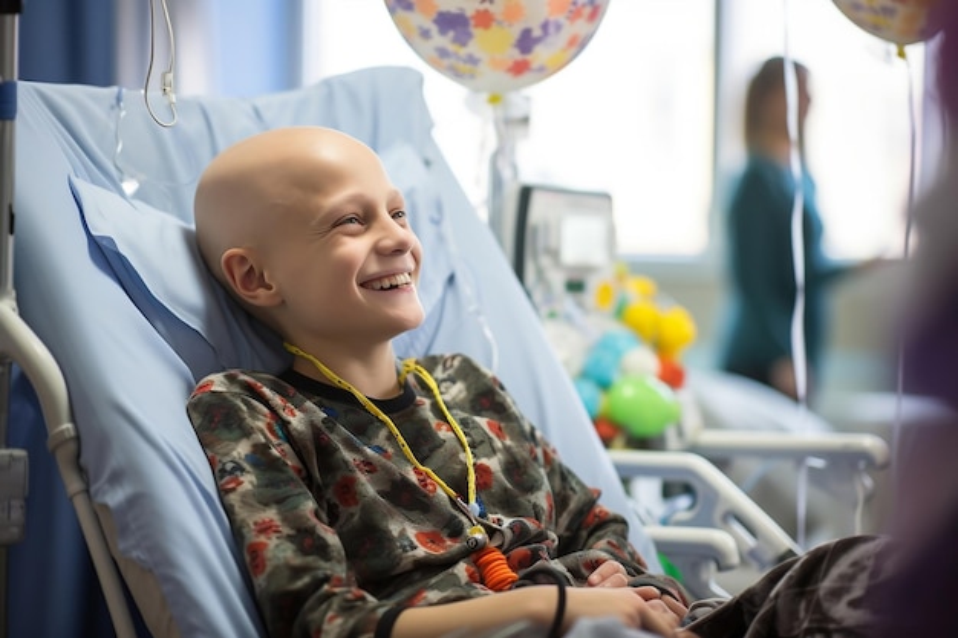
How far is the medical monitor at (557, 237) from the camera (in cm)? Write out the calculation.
Edge pixels: (537, 185), (537, 304)
Physical size ≈ 23.0 cm
Size in pixels = 304 - 185 = 119 px
Focal length ≈ 1250 px
Distance from the camera = focal length · physical size / size in pixels = 1250 · 23.0 / 119 = 241.6 cm
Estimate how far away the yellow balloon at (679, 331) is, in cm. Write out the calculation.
Edge pixels: (677, 305), (677, 358)
Physical size ≈ 11.1 cm
Size in pixels = 358 - 305 = 53 px
Distance from the camera = focal length · physical size / size in pixels = 1250 · 11.1 / 53 = 261.8 cm
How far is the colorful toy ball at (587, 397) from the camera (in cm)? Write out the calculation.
Edge pixels: (579, 377), (598, 415)
Physical size ≈ 8.0 cm
Size in pixels = √((598 - 579)² + (415 - 377)²) = 42 px
Distance from the camera = focal length · physical size / size in pixels = 1250 · 8.0 / 42 = 238.1 cm
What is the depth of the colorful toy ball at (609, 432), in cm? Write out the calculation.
Edge pixels: (596, 417), (613, 445)
Physical size ≈ 5.9 cm
Size in pixels = √((613 - 596)² + (445 - 417)²) = 33 px
Distance from the camera = focal length · physical size / size in pixels = 1250 · 5.9 / 33 = 223.5 cm
